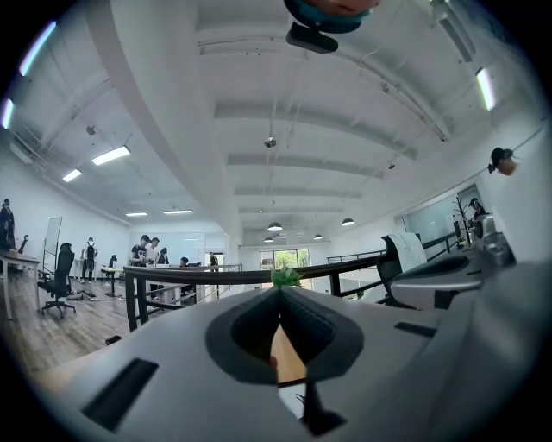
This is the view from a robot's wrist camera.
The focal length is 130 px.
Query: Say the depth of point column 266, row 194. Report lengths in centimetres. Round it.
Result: 468
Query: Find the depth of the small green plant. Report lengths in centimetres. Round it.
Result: 51
